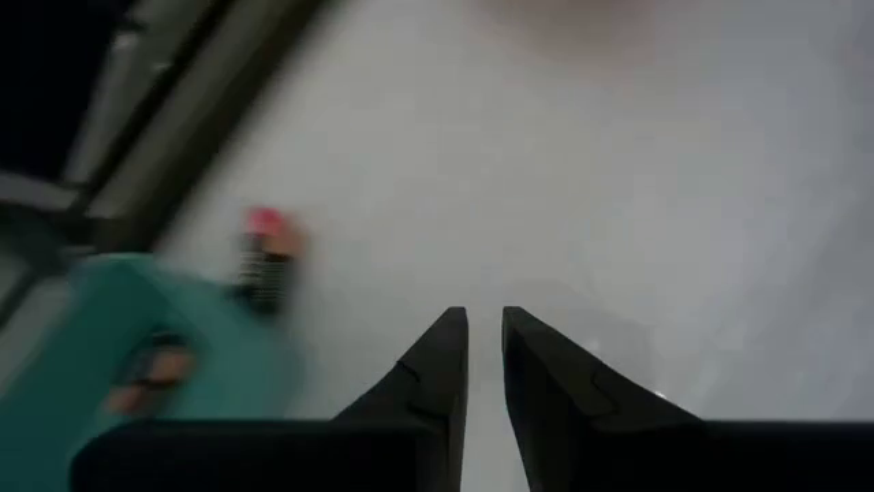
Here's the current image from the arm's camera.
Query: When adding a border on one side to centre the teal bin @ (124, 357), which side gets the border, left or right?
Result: left
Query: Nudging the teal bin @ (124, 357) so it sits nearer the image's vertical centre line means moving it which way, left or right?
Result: right
